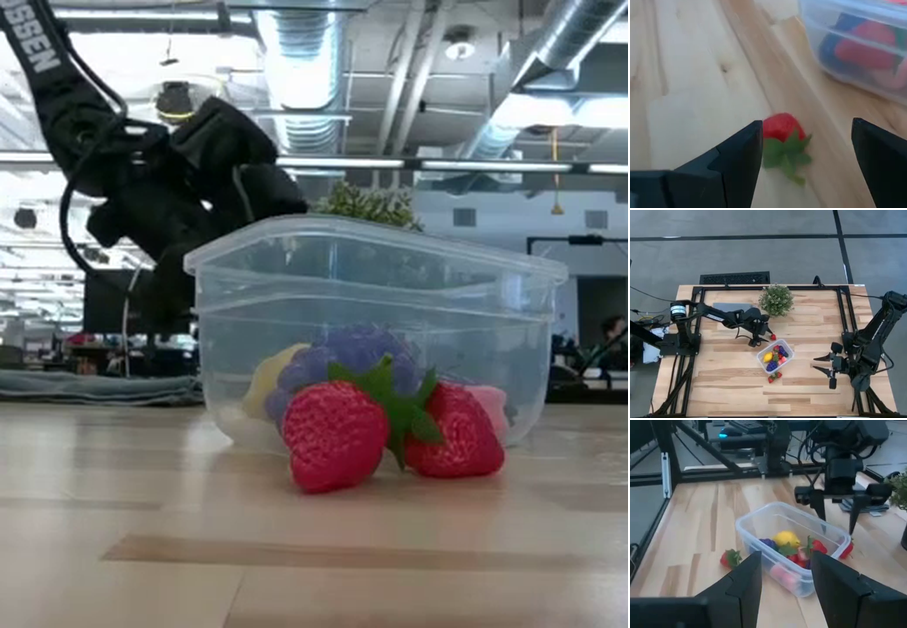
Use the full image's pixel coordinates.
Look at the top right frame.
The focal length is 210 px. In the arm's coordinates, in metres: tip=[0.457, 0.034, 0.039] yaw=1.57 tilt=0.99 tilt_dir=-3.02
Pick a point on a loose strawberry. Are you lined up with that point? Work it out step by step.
Loose strawberry: pixel (782, 132)
Spot straight below the gripper: (809, 143)
Gap right in the image ≈ -0.014 m
Gap up in the image ≈ 0.003 m
Image right, in the arm's axes = (cos(yaw), sin(yaw)) = (cos(1.57), sin(1.57)) = (0.001, 1.000)
Image up, in the arm's axes = (-sin(yaw), cos(yaw)) = (-1.000, 0.001)
Move = gap right × image right + gap up × image up = -0.014 × (0.001, 1.000) + 0.003 × (-1.000, 0.001) = (-0.003, -0.014) m
Goal = tip + move = (0.457, 0.034) + (-0.003, -0.014) = (0.454, 0.020) m
Distance to move = √((-0.003)² + (-0.014)²) = 0.014 m
Lined up (within 0.02 m)? 0.014 < 0.02, so yes
